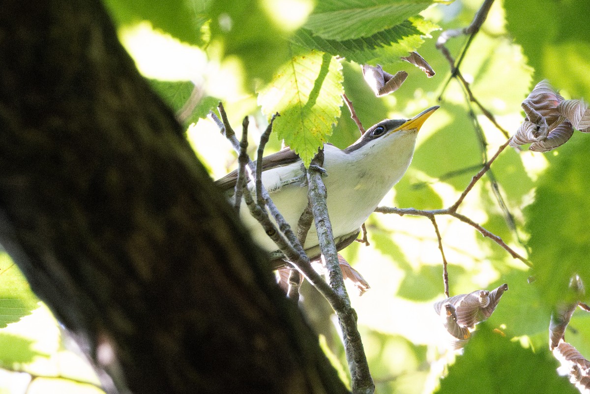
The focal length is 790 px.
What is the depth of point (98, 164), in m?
0.258
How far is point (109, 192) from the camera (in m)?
0.259
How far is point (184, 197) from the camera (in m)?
0.265
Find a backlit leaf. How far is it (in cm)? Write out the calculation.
Location: (304, 101)
Edges: (297, 153), (313, 50)
Span in pixels = √((313 - 297)² + (153 - 50)²) = 104 px
Actual span ≈ 5.6 cm
Distance from the camera = focal length · actual span / span in pixels = 790 · 5.6 / 104 = 42.5 cm
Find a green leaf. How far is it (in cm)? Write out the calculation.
Location: (372, 44)
Edges: (292, 41), (437, 27)
Span in pixels = √((437 - 292)² + (41 - 27)²) = 146 px
Actual span ≈ 7.5 cm
Distance from the camera = focal length · actual span / span in pixels = 790 · 7.5 / 146 = 40.6 cm
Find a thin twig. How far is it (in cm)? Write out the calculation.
Location: (242, 166)
Edges: (237, 212), (247, 116)
Span in pixels = √((247 - 237)² + (212 - 116)²) = 97 px
Actual span ≈ 4.7 cm
Distance from the camera = focal length · actual span / span in pixels = 790 · 4.7 / 97 = 38.3 cm
